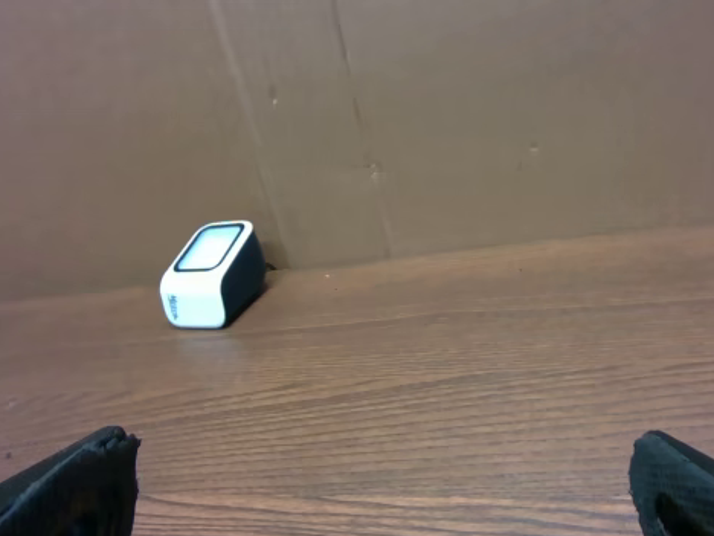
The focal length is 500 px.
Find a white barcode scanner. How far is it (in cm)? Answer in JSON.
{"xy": [211, 284], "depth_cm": 55.2}
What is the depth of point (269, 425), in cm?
40.0
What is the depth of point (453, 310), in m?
0.504
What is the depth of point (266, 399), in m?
0.433
